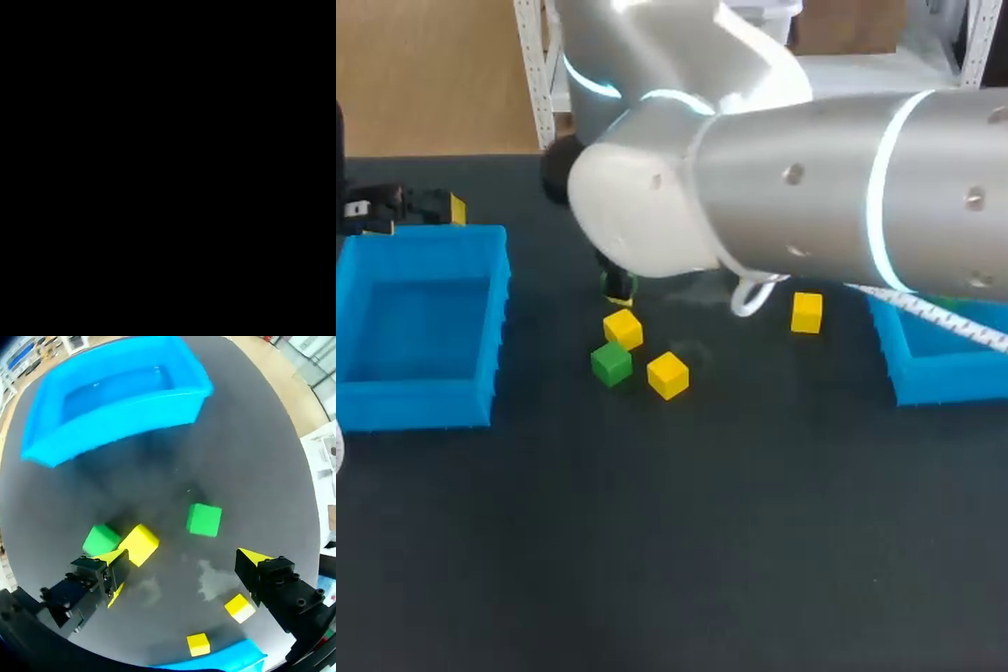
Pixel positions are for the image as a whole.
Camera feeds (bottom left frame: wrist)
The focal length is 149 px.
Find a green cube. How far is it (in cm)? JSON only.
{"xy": [204, 519], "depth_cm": 14.6}
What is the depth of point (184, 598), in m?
0.160
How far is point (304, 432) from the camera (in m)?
1.138
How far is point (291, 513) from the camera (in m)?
0.192
